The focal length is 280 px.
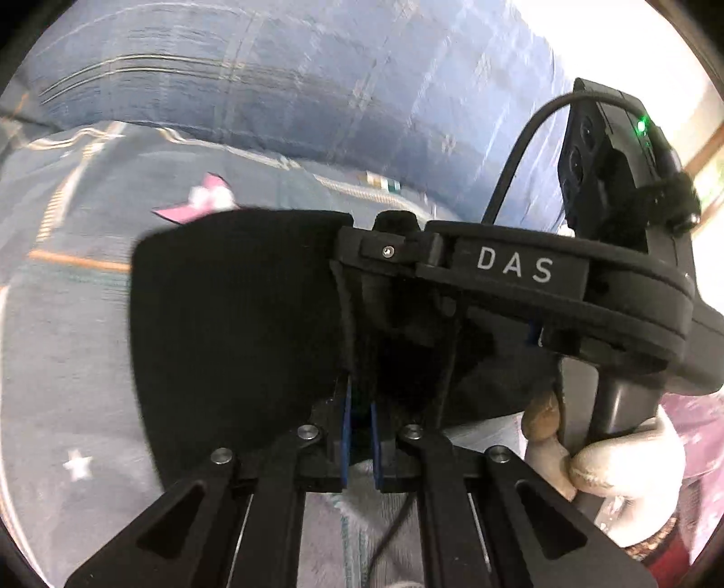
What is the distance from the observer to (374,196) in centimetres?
32.5

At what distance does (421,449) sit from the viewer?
69 millimetres

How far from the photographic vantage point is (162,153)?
185 mm

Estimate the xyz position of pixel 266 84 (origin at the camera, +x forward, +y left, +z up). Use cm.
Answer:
(22.2, 10.3, 23.7)

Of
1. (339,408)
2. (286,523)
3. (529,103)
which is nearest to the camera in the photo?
(286,523)

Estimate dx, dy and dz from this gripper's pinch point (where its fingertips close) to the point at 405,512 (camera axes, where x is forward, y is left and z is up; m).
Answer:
(0.007, -0.029, -0.099)

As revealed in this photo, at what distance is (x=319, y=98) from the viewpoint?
25.5 centimetres

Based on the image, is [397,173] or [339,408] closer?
[339,408]

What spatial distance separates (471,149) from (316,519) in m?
0.476

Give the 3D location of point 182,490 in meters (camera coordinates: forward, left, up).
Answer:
(0.049, 0.047, -0.049)

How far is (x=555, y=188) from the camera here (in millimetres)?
482

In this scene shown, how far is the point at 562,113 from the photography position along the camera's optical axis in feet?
1.145

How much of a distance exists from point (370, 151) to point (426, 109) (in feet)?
0.326

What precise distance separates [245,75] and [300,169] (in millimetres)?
133

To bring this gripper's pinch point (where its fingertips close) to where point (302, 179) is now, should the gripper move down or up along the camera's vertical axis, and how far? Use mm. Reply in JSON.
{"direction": "up", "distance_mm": 163}

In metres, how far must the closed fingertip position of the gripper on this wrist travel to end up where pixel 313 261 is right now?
0.062

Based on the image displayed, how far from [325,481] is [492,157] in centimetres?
48.9

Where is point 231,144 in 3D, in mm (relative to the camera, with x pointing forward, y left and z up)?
(266, 154, 187)

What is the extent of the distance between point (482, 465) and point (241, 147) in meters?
0.360

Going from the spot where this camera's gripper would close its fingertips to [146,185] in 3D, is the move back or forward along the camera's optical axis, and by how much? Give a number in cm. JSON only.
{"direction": "forward", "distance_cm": 2.7}

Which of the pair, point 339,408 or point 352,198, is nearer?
point 339,408

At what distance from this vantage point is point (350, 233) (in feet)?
0.382

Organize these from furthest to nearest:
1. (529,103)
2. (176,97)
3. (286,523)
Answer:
(529,103), (176,97), (286,523)

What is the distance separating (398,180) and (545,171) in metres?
0.346

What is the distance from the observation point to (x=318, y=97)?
0.255 meters

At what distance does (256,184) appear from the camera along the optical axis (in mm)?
225
